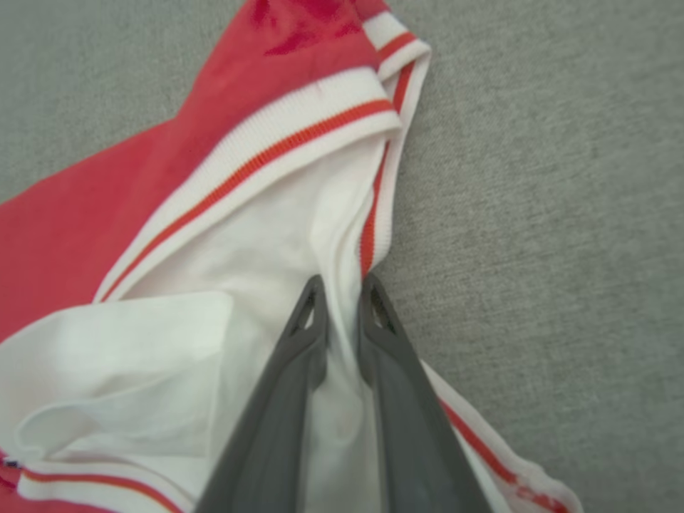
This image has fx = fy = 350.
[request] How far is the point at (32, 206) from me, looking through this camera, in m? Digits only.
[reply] 0.142
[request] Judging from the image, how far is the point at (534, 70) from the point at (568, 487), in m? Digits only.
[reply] 0.116
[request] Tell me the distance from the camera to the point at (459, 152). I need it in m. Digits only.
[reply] 0.106
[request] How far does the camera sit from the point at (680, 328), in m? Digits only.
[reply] 0.089
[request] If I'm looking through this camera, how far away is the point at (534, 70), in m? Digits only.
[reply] 0.105
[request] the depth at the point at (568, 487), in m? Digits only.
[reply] 0.091
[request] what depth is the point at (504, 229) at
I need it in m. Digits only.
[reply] 0.101
